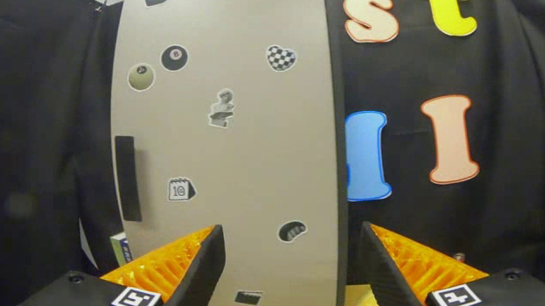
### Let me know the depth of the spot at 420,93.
It's roughly 0.675m from the lens.

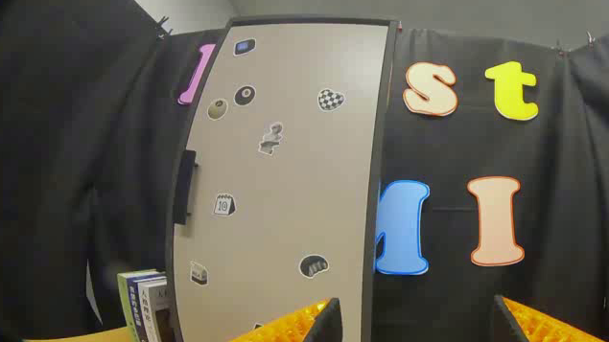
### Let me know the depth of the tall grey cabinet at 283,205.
It's roughly 0.525m from the lens.

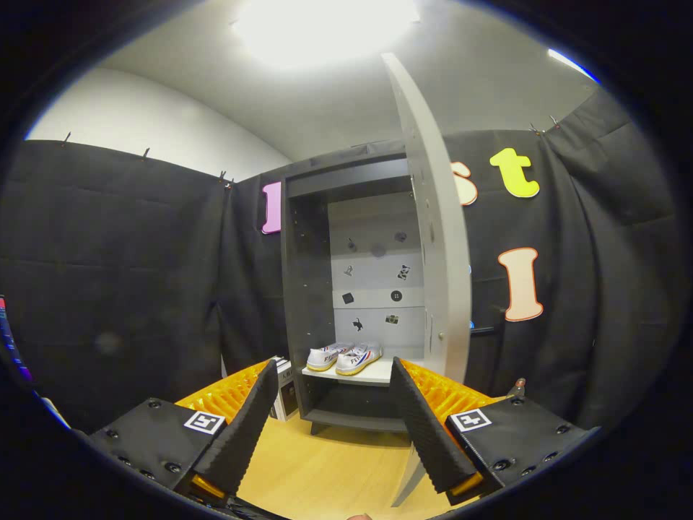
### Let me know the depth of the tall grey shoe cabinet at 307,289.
It's roughly 0.671m from the lens.

